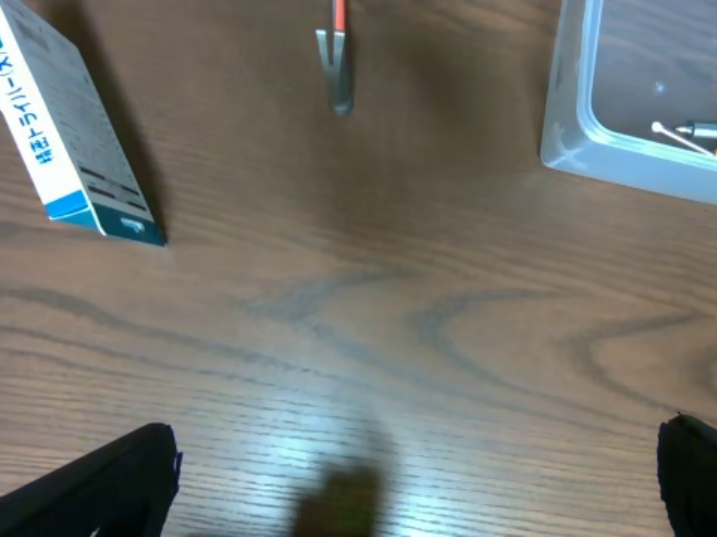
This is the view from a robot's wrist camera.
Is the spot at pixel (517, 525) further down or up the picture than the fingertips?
down
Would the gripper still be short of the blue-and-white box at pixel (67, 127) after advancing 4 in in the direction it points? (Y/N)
Y
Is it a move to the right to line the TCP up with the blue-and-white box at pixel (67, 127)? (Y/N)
N
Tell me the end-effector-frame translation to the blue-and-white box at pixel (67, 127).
7.5 in left; 1.1 in up; 7.7 in forward
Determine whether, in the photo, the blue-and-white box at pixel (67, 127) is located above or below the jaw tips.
above
